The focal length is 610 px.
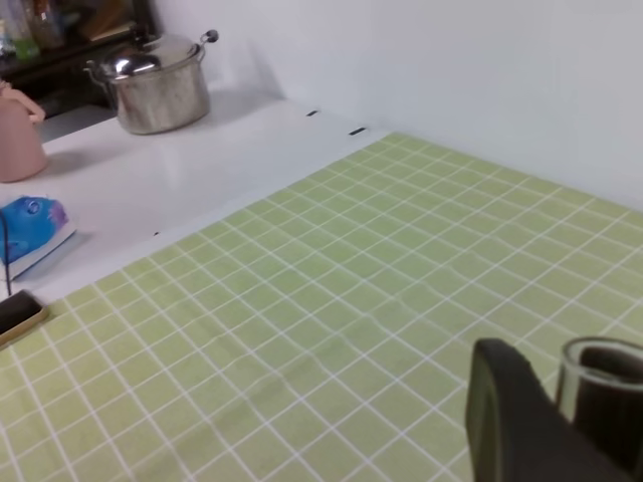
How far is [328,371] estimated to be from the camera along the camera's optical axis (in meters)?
0.591

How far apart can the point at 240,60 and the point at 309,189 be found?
0.597 metres

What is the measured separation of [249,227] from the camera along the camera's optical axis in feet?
2.772

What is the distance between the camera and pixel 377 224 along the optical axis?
2.609 ft

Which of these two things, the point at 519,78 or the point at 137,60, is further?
the point at 137,60

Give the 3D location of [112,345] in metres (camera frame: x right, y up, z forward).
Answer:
(-0.219, -0.097, 0.676)

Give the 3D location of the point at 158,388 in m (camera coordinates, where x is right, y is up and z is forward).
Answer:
(-0.152, -0.129, 0.608)

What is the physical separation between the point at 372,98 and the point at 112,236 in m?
0.490

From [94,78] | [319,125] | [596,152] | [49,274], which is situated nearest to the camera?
[596,152]

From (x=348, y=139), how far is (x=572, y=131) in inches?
15.70

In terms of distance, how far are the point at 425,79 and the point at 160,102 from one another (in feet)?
1.787

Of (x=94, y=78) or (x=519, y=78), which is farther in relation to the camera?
(x=94, y=78)

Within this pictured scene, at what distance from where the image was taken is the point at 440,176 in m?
0.874

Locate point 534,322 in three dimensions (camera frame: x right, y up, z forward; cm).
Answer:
(21.9, -6.4, 60.1)

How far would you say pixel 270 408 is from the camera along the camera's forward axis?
0.563m

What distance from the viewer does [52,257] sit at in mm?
875

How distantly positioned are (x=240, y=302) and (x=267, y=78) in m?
0.746

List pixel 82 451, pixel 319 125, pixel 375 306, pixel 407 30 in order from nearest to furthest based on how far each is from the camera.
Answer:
pixel 82 451
pixel 375 306
pixel 407 30
pixel 319 125

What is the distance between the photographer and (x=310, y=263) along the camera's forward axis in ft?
2.452

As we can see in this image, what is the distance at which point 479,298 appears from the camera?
25.30 inches

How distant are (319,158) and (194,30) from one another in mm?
688

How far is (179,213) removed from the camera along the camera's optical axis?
3.034 ft

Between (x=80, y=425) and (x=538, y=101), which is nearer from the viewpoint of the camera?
(x=80, y=425)
